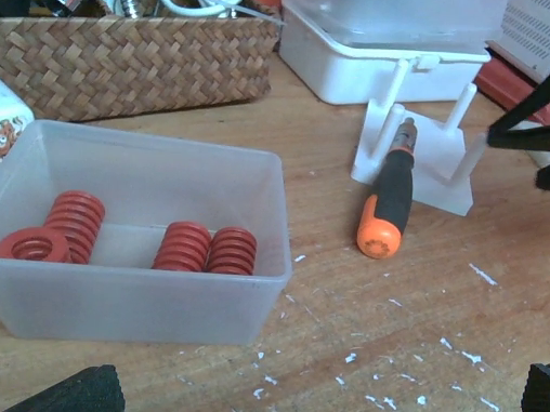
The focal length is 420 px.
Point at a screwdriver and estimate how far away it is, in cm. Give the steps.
Location: (388, 204)
Endpoints: (374, 182), (411, 193)
Apparent size = √((411 − 374)² + (193 − 182)²) = 39 px
True size ≈ 3.2 cm
Distance from the camera = focal length × true size / apparent size = 420 × 3.2 / 39 = 34.5 cm
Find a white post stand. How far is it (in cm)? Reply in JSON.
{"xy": [445, 164], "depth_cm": 44.2}
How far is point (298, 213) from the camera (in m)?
0.349
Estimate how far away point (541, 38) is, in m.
0.607
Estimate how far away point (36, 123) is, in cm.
23.6
